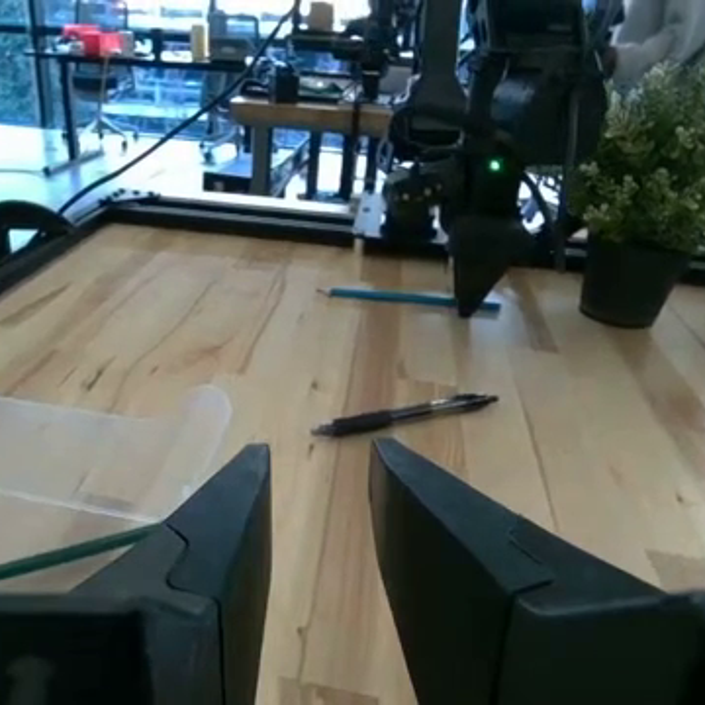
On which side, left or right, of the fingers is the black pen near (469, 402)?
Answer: right
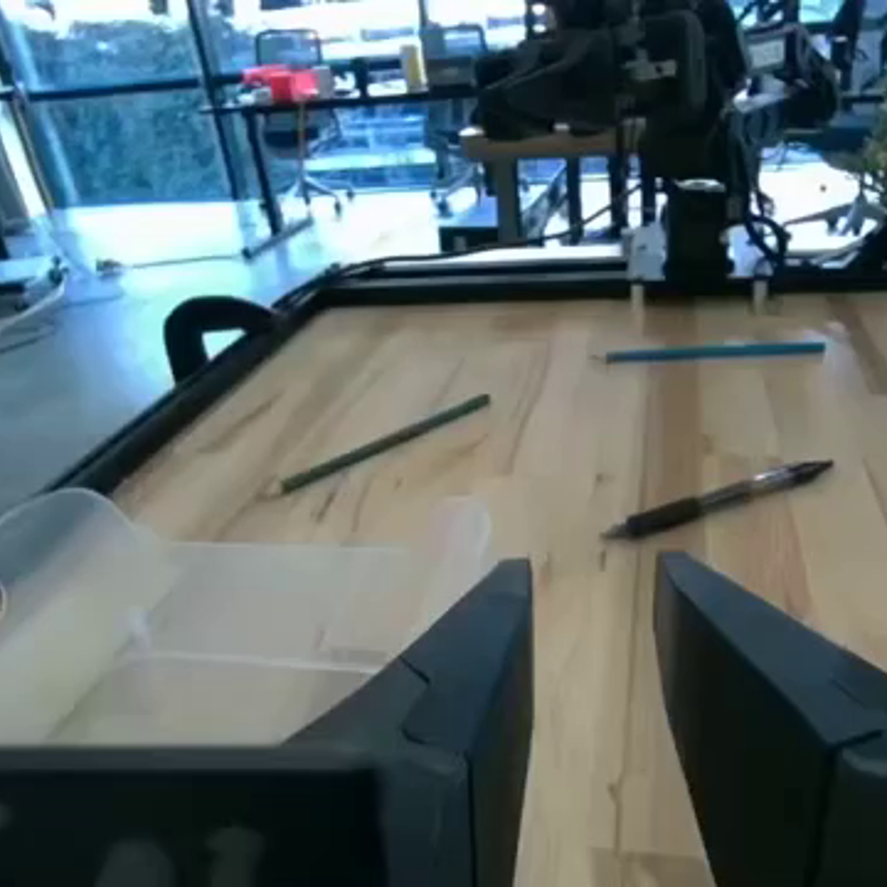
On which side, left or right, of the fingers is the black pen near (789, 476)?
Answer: right
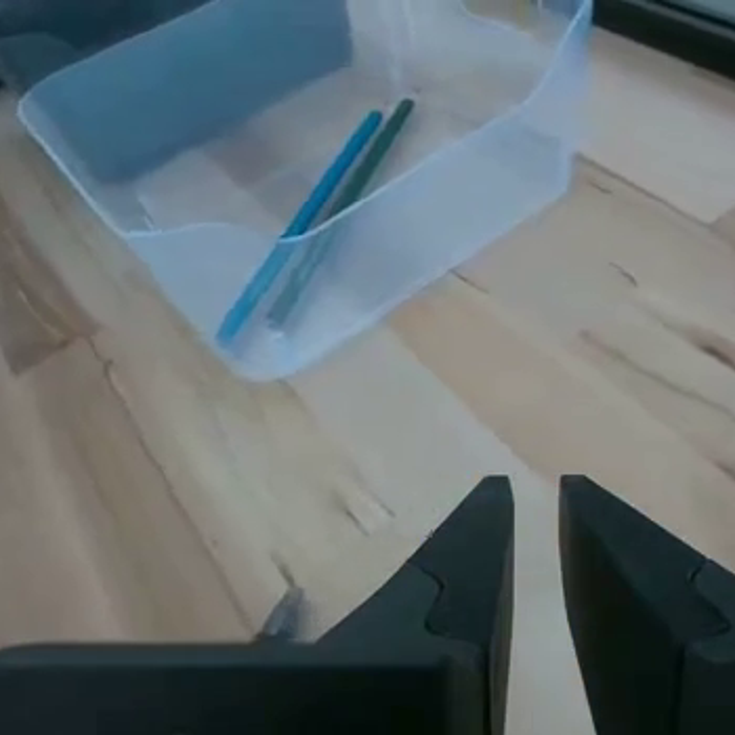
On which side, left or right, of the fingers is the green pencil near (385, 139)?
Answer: left
